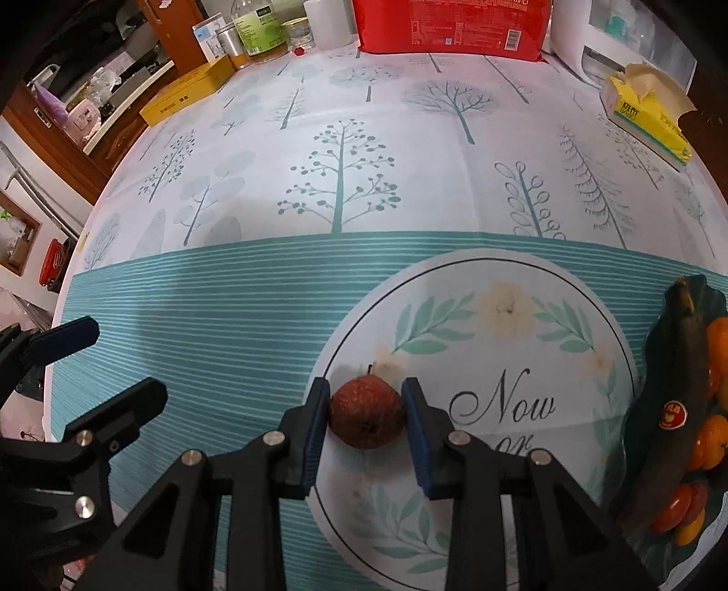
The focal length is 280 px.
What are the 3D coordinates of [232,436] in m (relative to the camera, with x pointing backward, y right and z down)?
(-0.130, -0.073, 0.068)

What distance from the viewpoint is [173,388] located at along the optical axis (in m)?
0.14

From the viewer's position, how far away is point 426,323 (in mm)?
135

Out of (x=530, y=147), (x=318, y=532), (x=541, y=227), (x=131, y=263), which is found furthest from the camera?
(x=131, y=263)

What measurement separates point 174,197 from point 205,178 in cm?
4.0

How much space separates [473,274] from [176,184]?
0.930 ft

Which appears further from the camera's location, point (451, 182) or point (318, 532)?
point (451, 182)

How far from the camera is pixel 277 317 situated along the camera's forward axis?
0.15 m

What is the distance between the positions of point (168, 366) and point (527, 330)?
0.22 meters

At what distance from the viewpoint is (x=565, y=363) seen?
0.12 m

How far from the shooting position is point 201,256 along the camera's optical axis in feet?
0.57

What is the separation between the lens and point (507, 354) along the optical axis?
124mm

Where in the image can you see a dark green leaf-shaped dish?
[655,368]

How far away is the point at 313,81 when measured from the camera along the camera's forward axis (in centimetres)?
24.2

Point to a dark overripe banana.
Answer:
(683,377)

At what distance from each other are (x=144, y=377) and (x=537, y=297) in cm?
25.9

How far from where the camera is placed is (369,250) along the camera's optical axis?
15.3 centimetres

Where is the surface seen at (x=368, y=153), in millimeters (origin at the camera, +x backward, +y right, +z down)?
(-179, 3, -116)

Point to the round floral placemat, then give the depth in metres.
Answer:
(514, 345), 0.125 metres

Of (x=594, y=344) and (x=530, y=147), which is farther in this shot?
(x=530, y=147)

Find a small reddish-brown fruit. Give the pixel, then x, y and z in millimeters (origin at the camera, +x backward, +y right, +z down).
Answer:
[366,416], at (-106, 0, 42)
